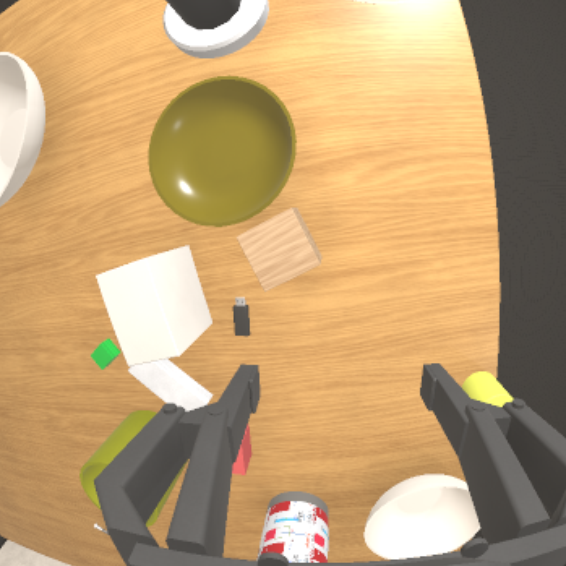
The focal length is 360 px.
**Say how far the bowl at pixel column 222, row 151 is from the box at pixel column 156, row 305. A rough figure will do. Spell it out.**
Thirteen centimetres

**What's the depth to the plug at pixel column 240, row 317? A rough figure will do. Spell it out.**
Twenty-nine centimetres

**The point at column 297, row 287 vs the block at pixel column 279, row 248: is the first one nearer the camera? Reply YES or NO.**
NO

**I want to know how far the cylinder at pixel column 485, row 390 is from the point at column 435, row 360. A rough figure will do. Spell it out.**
Five centimetres

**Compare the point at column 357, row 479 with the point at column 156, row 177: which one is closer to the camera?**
The point at column 156, row 177

